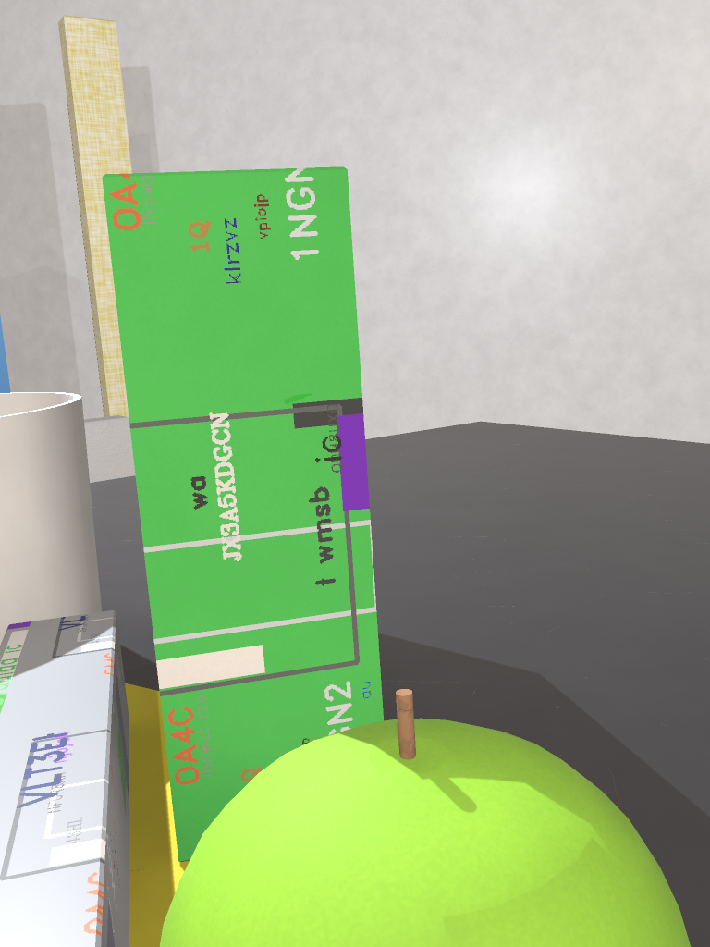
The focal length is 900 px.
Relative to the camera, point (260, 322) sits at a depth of 226 mm.
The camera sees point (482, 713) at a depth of 323 mm.
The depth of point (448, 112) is 2660 mm.
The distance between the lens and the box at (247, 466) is 231 mm.
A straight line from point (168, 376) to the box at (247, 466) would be 30 mm long.
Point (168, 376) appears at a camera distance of 223 mm.
